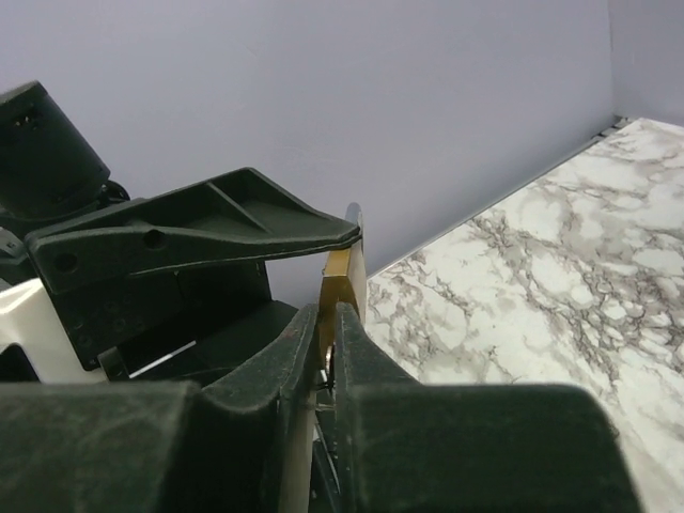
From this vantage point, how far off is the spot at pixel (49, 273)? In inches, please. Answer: 6.1 inches
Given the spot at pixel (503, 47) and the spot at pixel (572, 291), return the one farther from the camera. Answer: the spot at pixel (503, 47)
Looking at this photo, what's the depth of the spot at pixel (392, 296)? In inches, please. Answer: 26.7 inches
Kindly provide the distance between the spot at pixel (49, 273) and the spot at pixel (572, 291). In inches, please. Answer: 22.2 inches
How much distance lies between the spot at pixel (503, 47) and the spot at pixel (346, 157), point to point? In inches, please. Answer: 12.1 inches
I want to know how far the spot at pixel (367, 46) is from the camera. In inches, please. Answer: 23.4 inches
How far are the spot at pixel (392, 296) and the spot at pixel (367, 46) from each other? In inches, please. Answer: 14.8 inches
